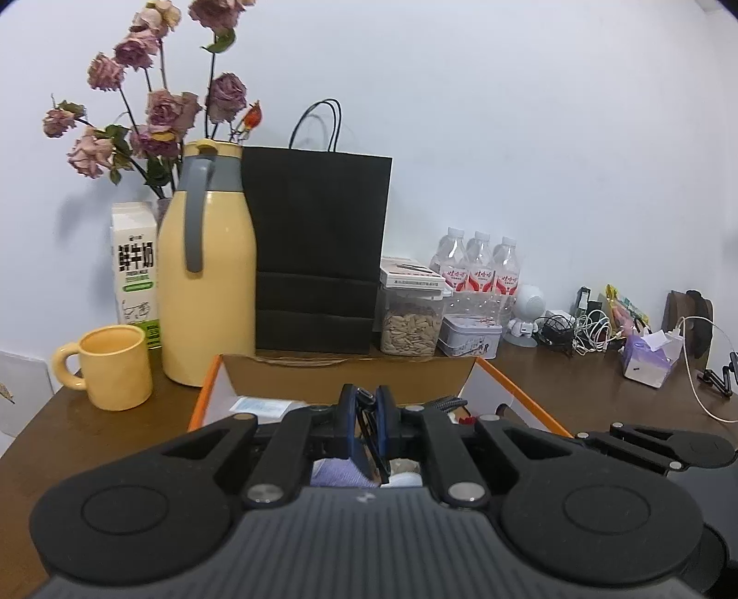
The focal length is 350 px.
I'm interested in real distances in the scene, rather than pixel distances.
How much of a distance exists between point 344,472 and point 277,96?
61.7 cm

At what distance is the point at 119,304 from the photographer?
0.425 metres

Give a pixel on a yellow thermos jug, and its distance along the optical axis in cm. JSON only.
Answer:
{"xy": [207, 285], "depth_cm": 37.4}

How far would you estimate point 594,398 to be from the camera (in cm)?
48.3

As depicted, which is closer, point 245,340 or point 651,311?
point 245,340

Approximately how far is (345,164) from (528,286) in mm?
466

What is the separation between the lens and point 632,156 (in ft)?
2.229

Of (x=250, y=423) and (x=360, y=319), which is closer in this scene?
(x=250, y=423)

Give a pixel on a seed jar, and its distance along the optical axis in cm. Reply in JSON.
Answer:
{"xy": [410, 318], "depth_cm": 57.0}

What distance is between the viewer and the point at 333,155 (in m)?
0.495

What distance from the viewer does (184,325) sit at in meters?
0.379

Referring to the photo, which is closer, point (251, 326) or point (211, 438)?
point (211, 438)

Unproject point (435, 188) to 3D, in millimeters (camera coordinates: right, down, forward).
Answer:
(137, -237, 642)

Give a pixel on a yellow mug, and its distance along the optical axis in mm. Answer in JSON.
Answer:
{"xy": [115, 366], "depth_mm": 308}

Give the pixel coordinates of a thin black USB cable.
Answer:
(369,433)

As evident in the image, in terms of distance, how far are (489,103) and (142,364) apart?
0.769m

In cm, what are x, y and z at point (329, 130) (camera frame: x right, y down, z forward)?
(-6.9, -32.9, 57.6)

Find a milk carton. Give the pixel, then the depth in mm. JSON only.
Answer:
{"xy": [133, 267], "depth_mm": 428}

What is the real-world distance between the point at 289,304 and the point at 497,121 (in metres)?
0.564

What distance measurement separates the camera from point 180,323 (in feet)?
1.244

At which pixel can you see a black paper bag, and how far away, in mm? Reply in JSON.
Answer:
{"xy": [318, 249], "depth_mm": 531}

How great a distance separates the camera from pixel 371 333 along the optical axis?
574mm

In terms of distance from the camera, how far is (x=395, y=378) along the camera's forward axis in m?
0.417
